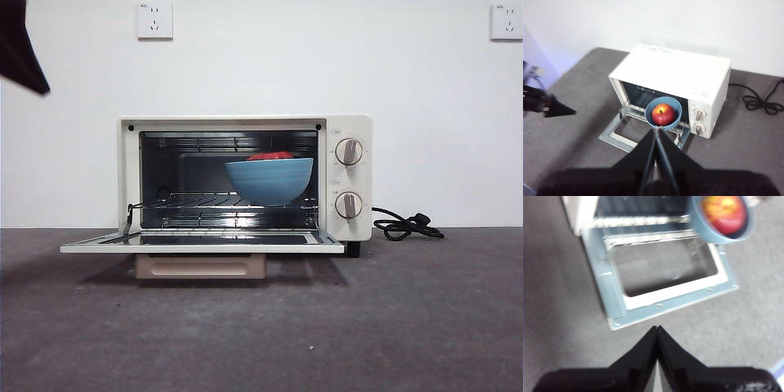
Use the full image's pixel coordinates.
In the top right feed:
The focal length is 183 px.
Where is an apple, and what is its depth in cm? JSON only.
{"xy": [663, 113], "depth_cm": 55.7}
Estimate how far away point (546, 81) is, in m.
1.514
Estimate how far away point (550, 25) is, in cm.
114.5
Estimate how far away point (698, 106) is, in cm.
50.9
